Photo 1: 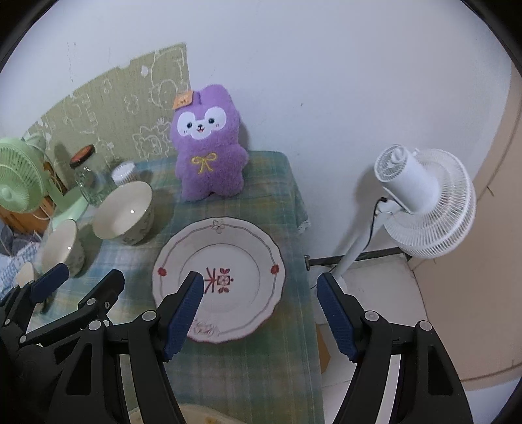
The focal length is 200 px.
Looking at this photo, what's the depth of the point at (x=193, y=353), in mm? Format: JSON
{"answer_mm": 205}
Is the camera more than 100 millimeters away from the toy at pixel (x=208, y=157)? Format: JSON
{"answer": true}
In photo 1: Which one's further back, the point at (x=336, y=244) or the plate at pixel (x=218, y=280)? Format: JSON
{"answer": "point at (x=336, y=244)"}
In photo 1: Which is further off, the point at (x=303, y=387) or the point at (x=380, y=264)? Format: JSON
{"answer": "point at (x=380, y=264)"}
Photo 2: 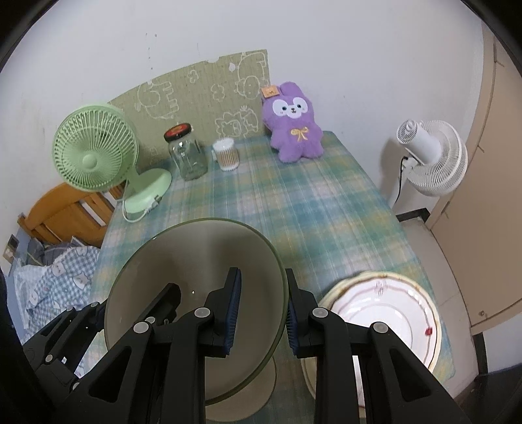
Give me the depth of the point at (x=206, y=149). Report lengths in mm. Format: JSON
{"answer_mm": 577}
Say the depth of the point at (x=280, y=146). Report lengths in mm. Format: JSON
{"answer_mm": 470}
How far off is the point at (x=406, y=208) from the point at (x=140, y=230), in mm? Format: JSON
{"answer_mm": 1368}
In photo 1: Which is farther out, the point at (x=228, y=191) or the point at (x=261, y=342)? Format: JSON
{"answer": "point at (x=228, y=191)"}
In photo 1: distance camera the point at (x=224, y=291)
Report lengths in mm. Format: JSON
{"answer_mm": 253}
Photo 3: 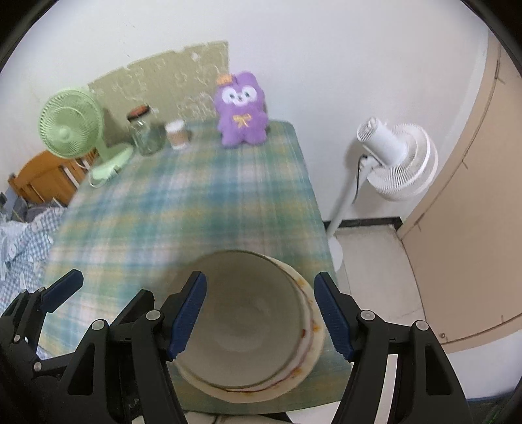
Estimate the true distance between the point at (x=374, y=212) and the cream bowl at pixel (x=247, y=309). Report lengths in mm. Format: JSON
{"answer_mm": 1182}
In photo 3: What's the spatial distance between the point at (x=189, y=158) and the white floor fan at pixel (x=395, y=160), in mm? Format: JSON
{"answer_mm": 600}
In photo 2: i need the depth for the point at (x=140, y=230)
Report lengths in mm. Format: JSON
{"answer_mm": 427}
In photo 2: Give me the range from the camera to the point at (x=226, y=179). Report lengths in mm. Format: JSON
{"answer_mm": 486}
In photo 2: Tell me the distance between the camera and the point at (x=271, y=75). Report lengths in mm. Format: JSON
{"answer_mm": 434}
